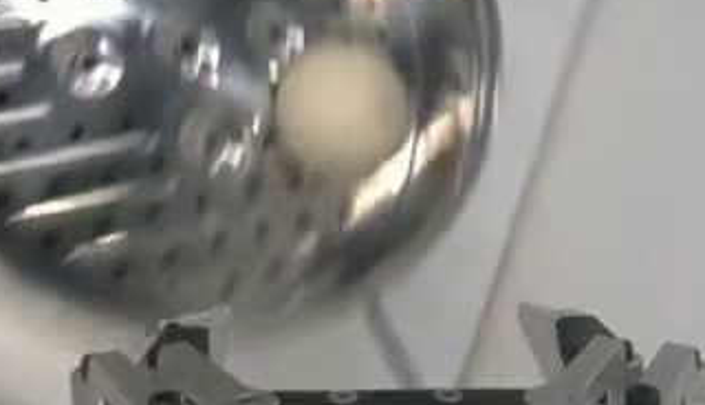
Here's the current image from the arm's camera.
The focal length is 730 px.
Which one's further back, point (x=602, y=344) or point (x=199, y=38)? point (x=199, y=38)
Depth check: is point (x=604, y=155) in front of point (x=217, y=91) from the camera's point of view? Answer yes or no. no
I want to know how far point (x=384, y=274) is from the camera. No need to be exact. 323 mm
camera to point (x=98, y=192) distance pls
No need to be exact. 347 mm
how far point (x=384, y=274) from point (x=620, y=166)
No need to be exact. 315 mm
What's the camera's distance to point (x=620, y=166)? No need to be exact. 564 mm
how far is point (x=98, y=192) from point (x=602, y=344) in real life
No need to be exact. 250 mm
